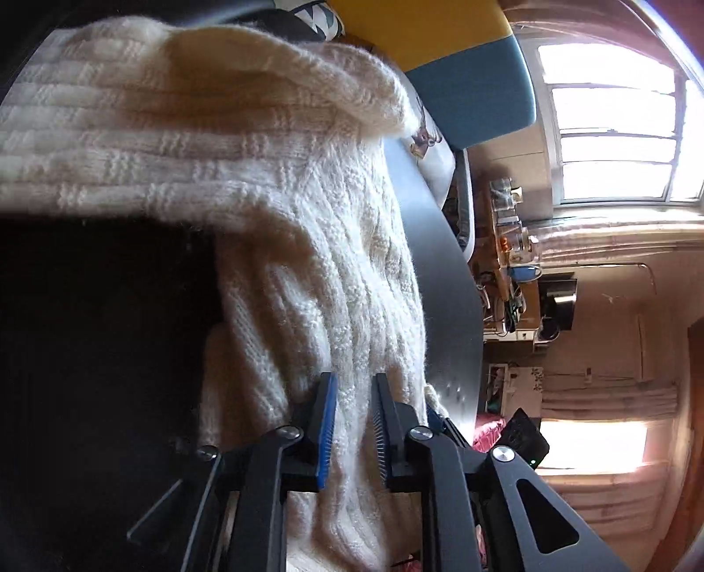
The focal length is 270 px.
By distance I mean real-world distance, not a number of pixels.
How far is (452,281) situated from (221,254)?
1.553 ft

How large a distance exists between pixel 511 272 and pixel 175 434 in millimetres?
2005

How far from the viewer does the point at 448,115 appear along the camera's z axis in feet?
2.261

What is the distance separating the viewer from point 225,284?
0.343 ft

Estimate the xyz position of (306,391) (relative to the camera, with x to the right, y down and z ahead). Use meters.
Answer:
(-0.019, 0.034, 0.106)

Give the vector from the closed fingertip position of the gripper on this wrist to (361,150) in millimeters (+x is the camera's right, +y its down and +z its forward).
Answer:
(6, -133, 18)

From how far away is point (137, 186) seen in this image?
0.248 feet

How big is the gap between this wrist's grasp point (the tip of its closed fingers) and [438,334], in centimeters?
33.0

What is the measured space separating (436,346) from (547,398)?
8.994ft

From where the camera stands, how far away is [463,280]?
58.5cm

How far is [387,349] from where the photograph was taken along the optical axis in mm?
139

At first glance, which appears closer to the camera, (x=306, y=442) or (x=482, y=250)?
(x=306, y=442)

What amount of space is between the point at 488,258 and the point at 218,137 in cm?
117.6

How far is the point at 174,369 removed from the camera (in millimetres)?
115

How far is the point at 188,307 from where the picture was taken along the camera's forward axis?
0.123m

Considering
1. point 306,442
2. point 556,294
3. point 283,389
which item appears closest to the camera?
point 306,442

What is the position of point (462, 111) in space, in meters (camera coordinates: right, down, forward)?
(0.367, -0.654, 0.669)

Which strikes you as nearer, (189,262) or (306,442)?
(306,442)

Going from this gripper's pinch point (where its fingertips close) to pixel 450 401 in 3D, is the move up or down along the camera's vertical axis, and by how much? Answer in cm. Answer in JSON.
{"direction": "down", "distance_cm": 14.6}

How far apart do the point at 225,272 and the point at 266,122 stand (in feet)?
0.260

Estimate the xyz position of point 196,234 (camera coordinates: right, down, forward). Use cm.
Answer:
(-8.4, -4.0, 12.5)

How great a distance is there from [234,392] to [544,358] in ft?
10.288

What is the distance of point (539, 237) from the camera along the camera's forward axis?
4.268 ft

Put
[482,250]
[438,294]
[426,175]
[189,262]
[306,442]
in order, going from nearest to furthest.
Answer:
[306,442] → [189,262] → [438,294] → [426,175] → [482,250]

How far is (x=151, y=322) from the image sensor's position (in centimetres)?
10.7

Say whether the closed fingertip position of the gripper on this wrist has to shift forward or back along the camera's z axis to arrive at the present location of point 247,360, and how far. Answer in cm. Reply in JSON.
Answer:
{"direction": "back", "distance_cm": 3.2}
